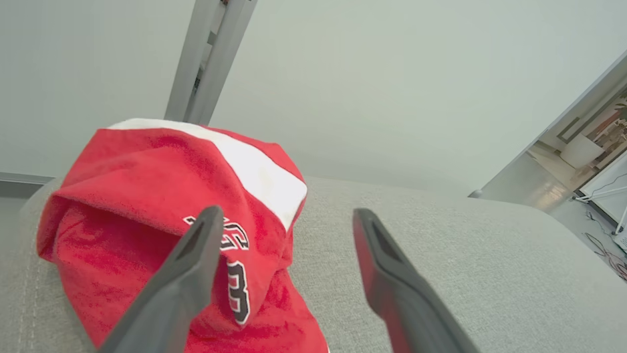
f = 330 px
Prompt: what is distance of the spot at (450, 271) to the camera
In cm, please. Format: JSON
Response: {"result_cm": 39.7}

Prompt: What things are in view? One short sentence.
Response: A red and white garment on a grey surface, two gripper fingers, pale panels with a metal strip, and some cables on the floor are in view.

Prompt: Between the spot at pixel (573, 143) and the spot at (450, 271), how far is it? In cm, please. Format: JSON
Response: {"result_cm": 467.1}

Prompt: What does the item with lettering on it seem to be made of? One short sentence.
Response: It seems to be made of soft fabric.

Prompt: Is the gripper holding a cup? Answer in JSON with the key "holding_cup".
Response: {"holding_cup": false}

